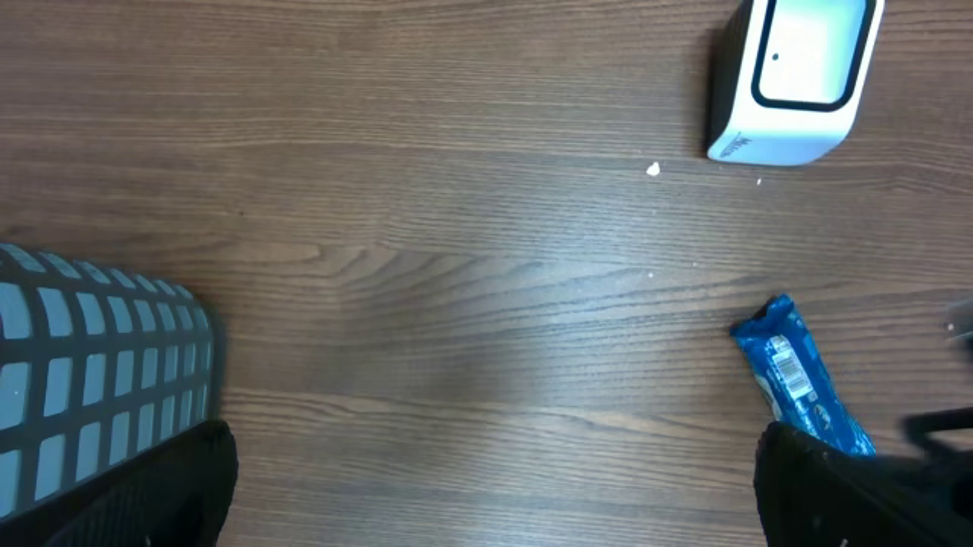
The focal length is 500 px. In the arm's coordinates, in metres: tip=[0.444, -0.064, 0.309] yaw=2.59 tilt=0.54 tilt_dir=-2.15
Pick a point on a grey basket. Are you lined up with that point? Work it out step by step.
Grey basket: pixel (110, 335)
Where the gripper would land: (482, 349)
Gap right in the picture ~ -0.196 m
Gap up in the picture ~ 0.015 m
Picture right, in the arm's axes = (cos(yaw), sin(yaw)) = (cos(2.59), sin(2.59)) = (-0.852, 0.524)
Picture up, in the arm's axes = (-sin(yaw), cos(yaw)) = (-0.524, -0.852)
Move = gap right * picture right + gap up * picture up = -0.196 * (-0.852, 0.524) + 0.015 * (-0.524, -0.852) = (0.159, -0.115) m
Goal = tip + move = (0.444, -0.064) + (0.159, -0.115) = (0.603, -0.179) m
Distance to move = sqrt(0.159**2 + (-0.115)**2) = 0.196 m
Lined up (within 0.02 m)? 0.196 >= 0.02, so no
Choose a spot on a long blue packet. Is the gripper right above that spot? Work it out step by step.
Long blue packet: pixel (776, 341)
Where the gripper would land: (482, 349)
Gap right in the picture ~ 0.223 m
Gap up in the picture ~ 0.009 m
Picture right, in the arm's axes = (cos(yaw), sin(yaw)) = (cos(2.59), sin(2.59)) = (-0.852, 0.524)
Picture up, in the arm's axes = (-sin(yaw), cos(yaw)) = (-0.524, -0.852)
Move = gap right * picture right + gap up * picture up = 0.223 * (-0.852, 0.524) + 0.009 * (-0.524, -0.852) = (-0.195, 0.109) m
Goal = tip + move = (0.444, -0.064) + (-0.195, 0.109) = (0.249, 0.045) m
Distance to move = sqrt((-0.195)**2 + 0.109**2) = 0.223 m
Lined up (within 0.02 m)? 0.223 >= 0.02, so no
